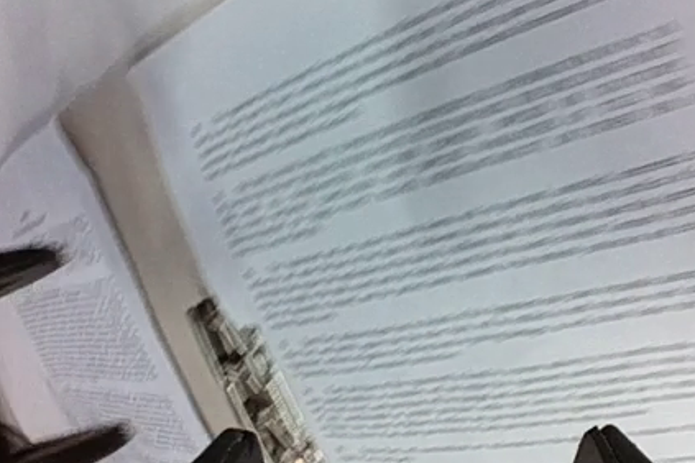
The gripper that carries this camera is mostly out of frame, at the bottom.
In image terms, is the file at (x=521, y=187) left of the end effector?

No

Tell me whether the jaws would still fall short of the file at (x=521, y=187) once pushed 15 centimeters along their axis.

No

